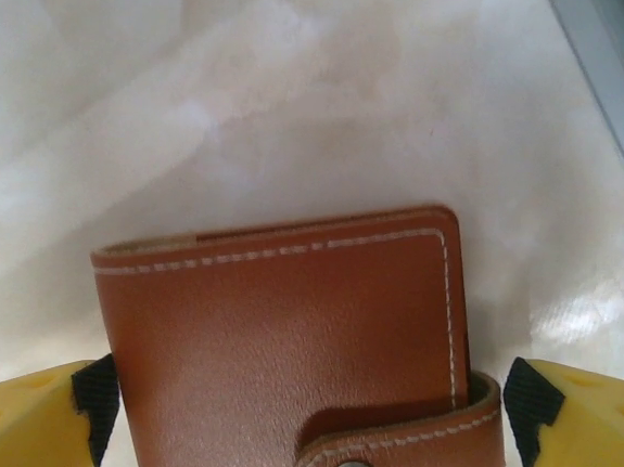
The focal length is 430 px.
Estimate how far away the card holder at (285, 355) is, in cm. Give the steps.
True size ≈ 7.4 cm
Opposite edges: (119, 381), (467, 340)
Apparent size = sqrt((467 - 119)^2 + (381 - 340)^2) = 350 px
Distance from the camera = focal length * true size / apparent size = 430 * 7.4 / 350 = 9.1 cm
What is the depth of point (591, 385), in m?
0.076
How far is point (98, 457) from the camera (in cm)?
9.0
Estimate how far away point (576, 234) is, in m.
0.097
